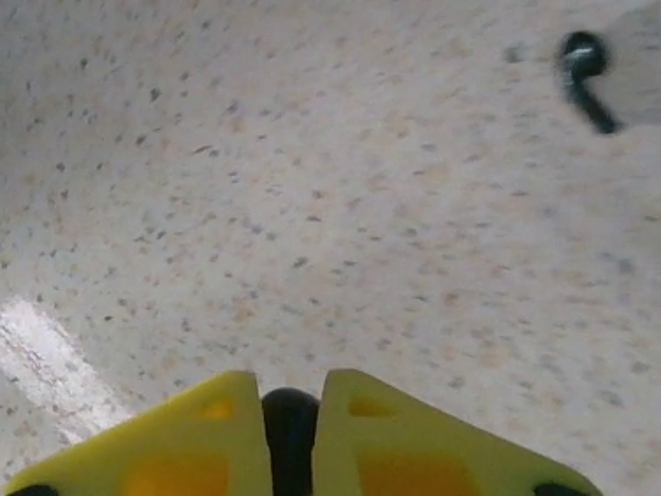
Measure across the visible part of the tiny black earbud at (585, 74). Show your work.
True span ≈ 2.8 cm
Endpoints: (580, 31), (592, 124)
Apparent span = √((592 − 580)² + (124 − 31)²) = 94 px
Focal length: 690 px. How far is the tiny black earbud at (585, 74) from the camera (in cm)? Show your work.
Depth = focal length × true span ÷ apparent span = 690 × 2.8 ÷ 94 = 20.6 cm
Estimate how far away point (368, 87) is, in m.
0.220
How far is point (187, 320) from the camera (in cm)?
21.9
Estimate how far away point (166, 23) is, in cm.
23.2
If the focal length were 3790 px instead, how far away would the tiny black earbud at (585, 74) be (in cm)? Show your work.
Depth = focal length × true span ÷ apparent span = 3790 × 2.8 ÷ 94 = 112.9 cm
